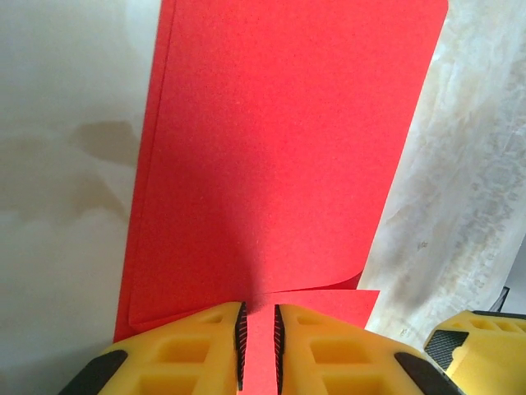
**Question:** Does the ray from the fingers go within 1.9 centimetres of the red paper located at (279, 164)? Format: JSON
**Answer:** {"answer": false}

